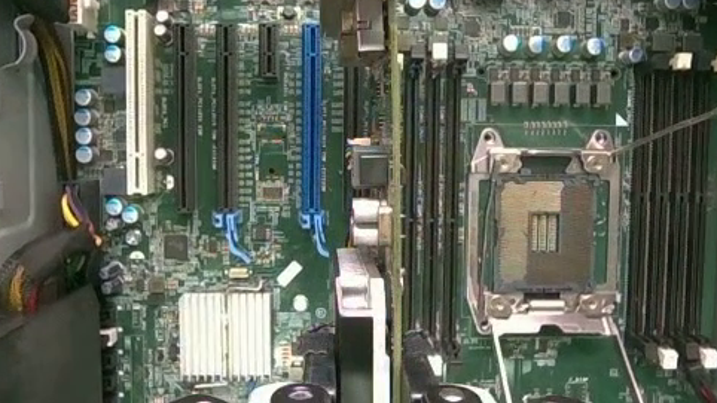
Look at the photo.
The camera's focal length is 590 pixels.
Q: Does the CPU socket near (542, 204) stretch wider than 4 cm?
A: Yes
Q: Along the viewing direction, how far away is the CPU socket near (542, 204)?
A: 28.9 cm
